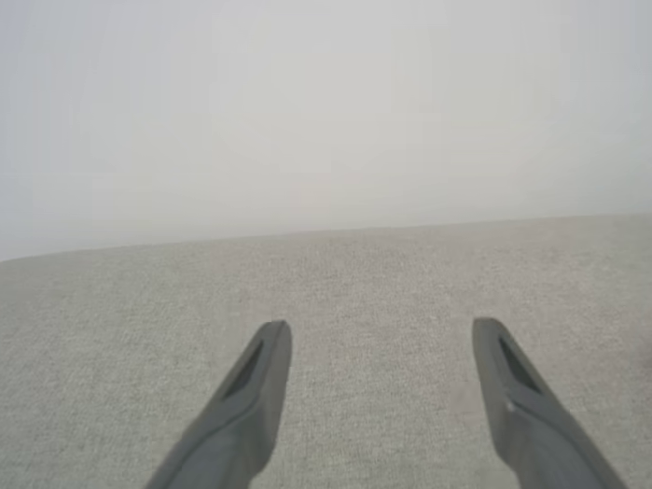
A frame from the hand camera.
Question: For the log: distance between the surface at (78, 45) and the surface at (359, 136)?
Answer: approx 12.1 inches

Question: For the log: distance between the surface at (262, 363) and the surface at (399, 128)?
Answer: approx 19.8 inches

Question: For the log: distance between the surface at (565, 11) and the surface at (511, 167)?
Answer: approx 7.5 inches

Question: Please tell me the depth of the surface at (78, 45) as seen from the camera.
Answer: About 19.8 inches.

